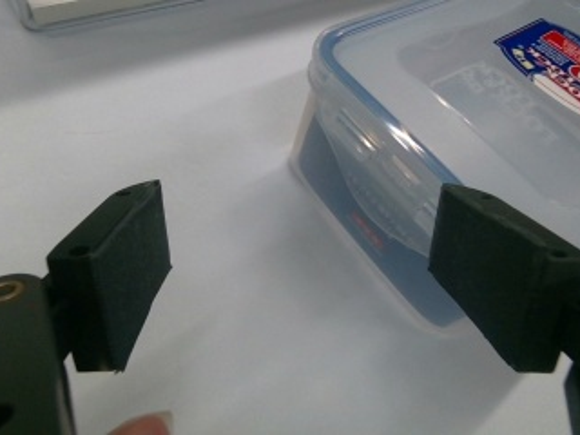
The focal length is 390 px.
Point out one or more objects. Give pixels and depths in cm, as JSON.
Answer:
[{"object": "box", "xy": [477, 109], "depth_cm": 13.6}]

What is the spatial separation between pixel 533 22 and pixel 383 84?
91mm

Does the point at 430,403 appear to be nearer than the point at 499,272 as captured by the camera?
No

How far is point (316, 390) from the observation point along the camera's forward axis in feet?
0.472

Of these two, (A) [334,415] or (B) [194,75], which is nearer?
(A) [334,415]

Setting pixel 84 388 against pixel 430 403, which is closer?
pixel 84 388

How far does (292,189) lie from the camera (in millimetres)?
189

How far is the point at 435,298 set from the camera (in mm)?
153

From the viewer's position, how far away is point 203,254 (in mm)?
161

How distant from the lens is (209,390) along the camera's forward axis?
135 mm

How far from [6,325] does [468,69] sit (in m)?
0.158

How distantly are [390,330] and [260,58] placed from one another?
6.62 inches

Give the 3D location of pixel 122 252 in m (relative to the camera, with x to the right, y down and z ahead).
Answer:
(-0.035, 0.007, 0.080)

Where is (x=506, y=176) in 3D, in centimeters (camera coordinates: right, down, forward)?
(6.6, -1.3, 12.3)

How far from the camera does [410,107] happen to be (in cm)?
13.2

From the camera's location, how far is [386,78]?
13.8 centimetres

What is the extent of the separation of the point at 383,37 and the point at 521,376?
0.148 metres

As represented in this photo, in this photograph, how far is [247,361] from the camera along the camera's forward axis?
14.3 cm
